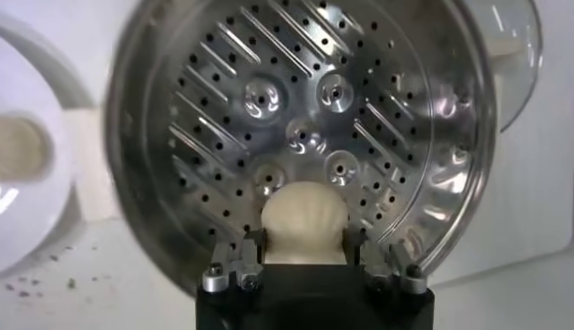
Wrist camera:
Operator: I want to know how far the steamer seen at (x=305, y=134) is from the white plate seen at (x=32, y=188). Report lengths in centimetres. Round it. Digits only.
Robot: 33
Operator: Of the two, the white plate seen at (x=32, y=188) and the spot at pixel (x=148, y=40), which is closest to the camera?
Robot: spot at pixel (x=148, y=40)
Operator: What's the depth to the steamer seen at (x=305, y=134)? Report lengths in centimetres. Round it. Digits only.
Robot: 29
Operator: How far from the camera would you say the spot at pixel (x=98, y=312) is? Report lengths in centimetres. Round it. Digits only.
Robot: 41
